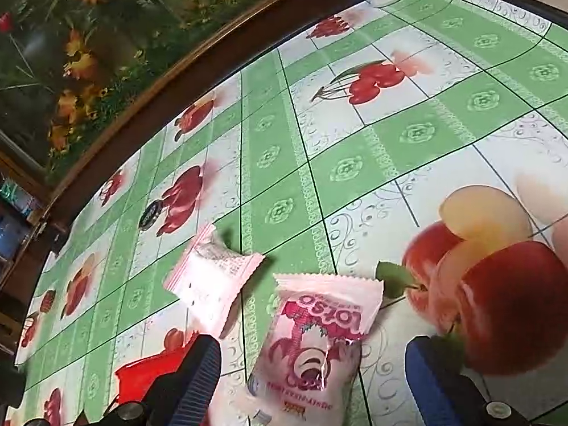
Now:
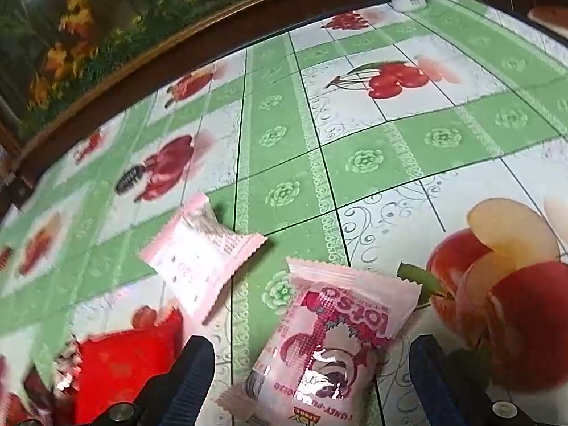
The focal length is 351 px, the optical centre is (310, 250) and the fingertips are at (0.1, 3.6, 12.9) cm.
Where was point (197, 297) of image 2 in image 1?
[213, 316]
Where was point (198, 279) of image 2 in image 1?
[212, 300]
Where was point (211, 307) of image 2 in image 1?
[224, 323]
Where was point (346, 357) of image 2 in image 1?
[320, 354]
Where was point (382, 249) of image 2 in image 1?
[363, 251]
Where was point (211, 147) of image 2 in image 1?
[217, 175]
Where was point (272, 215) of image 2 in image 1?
[271, 233]
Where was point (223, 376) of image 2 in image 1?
[239, 381]
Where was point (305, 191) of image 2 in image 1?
[298, 205]
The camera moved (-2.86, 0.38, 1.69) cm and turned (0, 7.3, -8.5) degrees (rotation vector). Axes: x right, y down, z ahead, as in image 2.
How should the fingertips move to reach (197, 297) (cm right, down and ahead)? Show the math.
In image 1: (213, 316)
Lens distortion: small
With the camera's turn undone = (213, 316) rotated by (0, -7.3, 8.5) degrees = (154, 300)
Parallax in x = 154 − 197 = -43 px
Pixels from centre = 154 − 310 = -156 px
Depth = (focal length × move right − pixels from centre × move ahead) / parallax = (351 × (-2.86) − (-156) × 1.69) / (-43) = (-1003.86 − (-263.64)) / (-43) = -740.22 / (-43) = 17.2 cm
Right of the camera ≈ -5.7 cm
Down from the camera ≈ 2.4 cm
Offset = (right, down, depth) − fingertips = (-5.7, 2.4, 17.2) − (0.1, 3.6, 12.9) = (-5.8, -1.2, 4.3) cm
Would closing now pinch that exact spot? no
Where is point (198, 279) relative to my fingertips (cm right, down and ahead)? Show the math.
In image 1: (212, 300)
Lens distortion: small
With the camera's turn undone = (212, 300) rotated by (0, -7.3, 8.5) degrees = (155, 283)
Parallax in x = 155 − 198 = -43 px
Pixels from centre = 155 − 310 = -155 px
Depth = (focal length × move right − pixels from centre × move ahead) / parallax = (351 × (-2.86) − (-155) × 1.69) / (-43) = (-1003.86 − (-261.95)) / (-43) = -741.91 / (-43) = 17.3 cm
Right of the camera ≈ -5.7 cm
Down from the camera ≈ 1.5 cm
Offset = (right, down, depth) − fingertips = (-5.7, 1.5, 17.3) − (0.1, 3.6, 12.9) = (-5.8, -2.1, 4.4) cm
Would closing now pinch that exact spot? no
